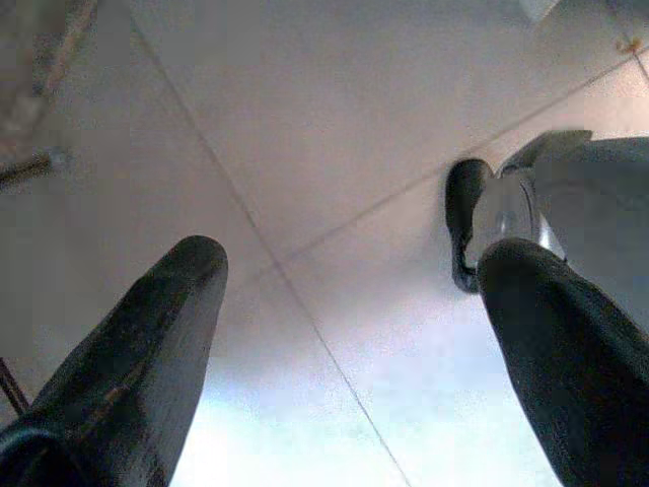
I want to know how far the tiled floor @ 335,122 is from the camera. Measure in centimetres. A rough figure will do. 59 centimetres
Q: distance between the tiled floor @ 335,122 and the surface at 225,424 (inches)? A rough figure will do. 21 inches
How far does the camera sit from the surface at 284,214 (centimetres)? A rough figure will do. 62 centimetres
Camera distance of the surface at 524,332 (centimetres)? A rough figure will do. 8 centimetres
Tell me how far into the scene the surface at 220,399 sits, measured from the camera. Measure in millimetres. 696 millimetres
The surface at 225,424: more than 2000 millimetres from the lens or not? no
